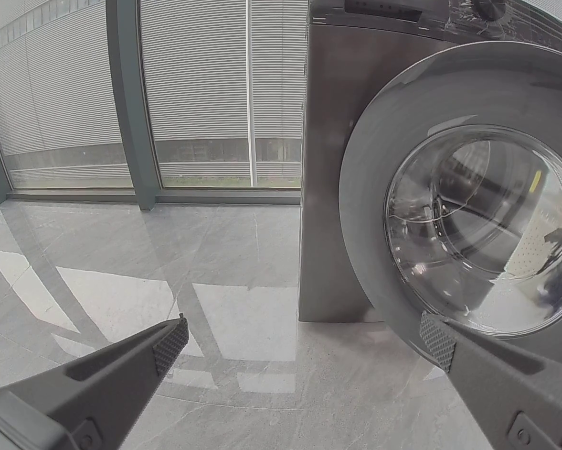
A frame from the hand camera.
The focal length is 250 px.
Distance, pixel [238, 50] to pixel [398, 371] (cm)? Round it.
=> approximately 129 centimetres
Distance, pixel [160, 107] to pixel [409, 57] (cm)? Round it.
=> approximately 116 centimetres
Distance, pixel [286, 181] to pixel [262, 226] (cm)? Round it.
=> approximately 30 centimetres
camera to pixel [409, 57] longer than camera to pixel [398, 371]? Reply YES or NO.
=> NO
Check if pixel [238, 50] is closer to camera than pixel [286, 181]. Reply YES or NO.
=> YES
